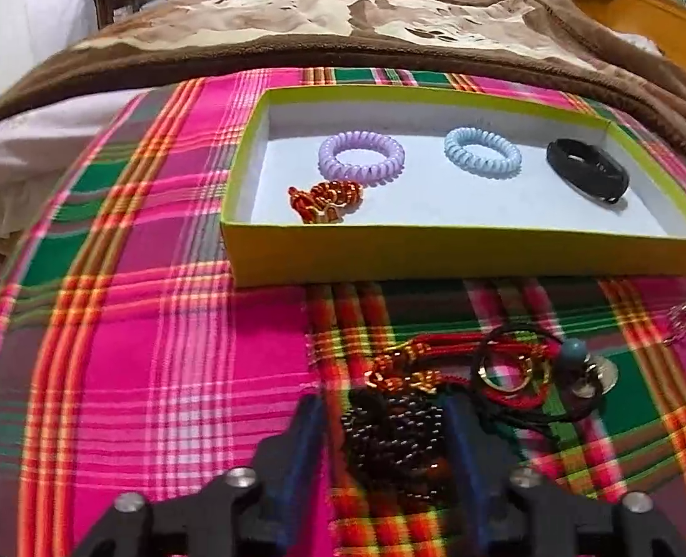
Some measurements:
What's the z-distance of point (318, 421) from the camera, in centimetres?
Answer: About 11.2 cm
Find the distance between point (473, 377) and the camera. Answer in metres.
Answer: About 0.128 m
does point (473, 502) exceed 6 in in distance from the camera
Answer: No
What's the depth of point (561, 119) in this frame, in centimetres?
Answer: About 25.0 cm
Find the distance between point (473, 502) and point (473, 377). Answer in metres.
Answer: About 0.063 m
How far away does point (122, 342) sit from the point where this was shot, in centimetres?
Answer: About 14.0 cm
